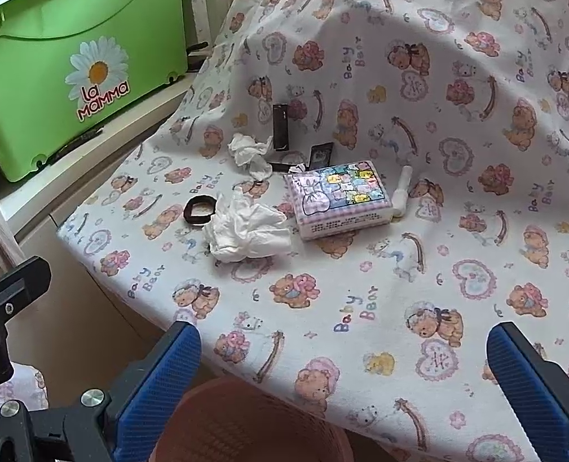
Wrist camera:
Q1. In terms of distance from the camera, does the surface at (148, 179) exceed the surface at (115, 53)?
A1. no

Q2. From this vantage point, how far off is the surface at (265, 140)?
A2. 14.6 inches

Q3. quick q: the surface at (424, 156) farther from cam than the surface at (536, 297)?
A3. yes

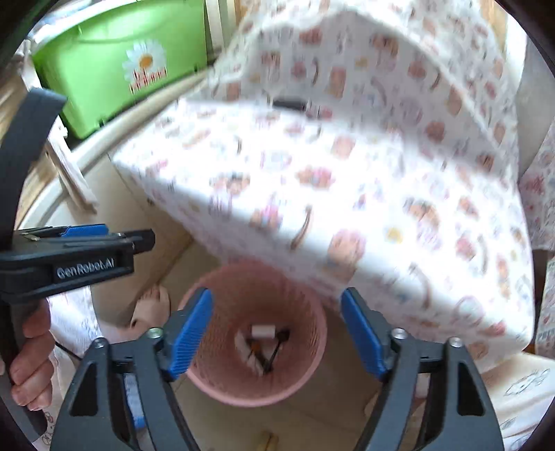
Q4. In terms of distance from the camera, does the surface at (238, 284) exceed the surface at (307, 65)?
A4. yes

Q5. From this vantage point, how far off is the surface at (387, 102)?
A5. 8.3 inches

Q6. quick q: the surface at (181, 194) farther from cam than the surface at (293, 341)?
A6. no

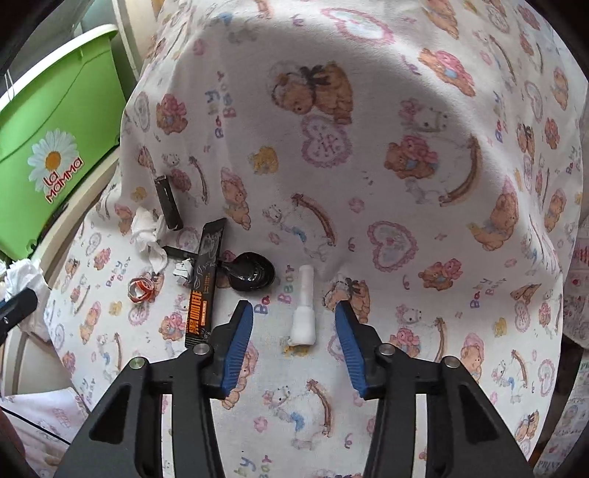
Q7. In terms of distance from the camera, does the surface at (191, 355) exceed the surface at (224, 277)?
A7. no

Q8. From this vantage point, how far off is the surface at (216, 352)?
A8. 3.0 inches

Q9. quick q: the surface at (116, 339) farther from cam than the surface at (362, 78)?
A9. yes

